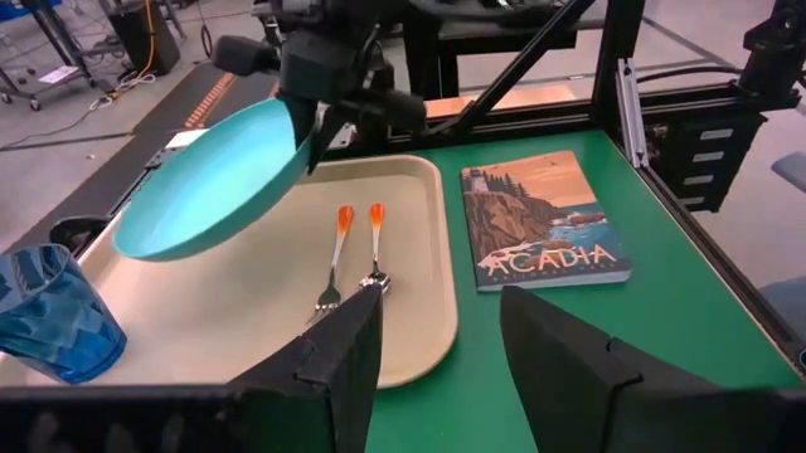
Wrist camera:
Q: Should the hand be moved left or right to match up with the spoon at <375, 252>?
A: Left.
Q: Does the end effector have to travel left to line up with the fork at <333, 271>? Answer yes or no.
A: Yes.
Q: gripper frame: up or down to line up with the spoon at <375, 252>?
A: Down.
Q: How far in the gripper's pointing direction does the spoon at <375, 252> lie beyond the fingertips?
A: About 337 mm.
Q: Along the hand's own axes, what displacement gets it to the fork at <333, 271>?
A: Left: 93 mm / down: 143 mm / forward: 317 mm.
